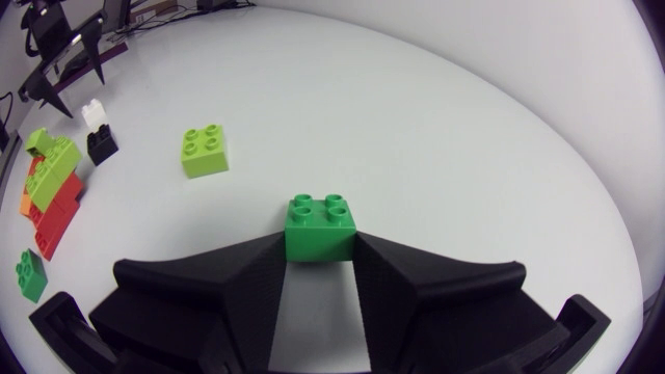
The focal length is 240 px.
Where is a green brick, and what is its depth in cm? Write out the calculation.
Pixel: (321, 225)
Edges: (285, 228), (355, 228)
Apparent size = 355 - 285 = 70 px
Physical size: about 3.2 cm
Distance = focal length * physical size / apparent size = 240 * 3.2 / 70 = 11.0 cm
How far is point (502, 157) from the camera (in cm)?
20.3
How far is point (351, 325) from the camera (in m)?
0.100
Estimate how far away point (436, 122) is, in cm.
22.9
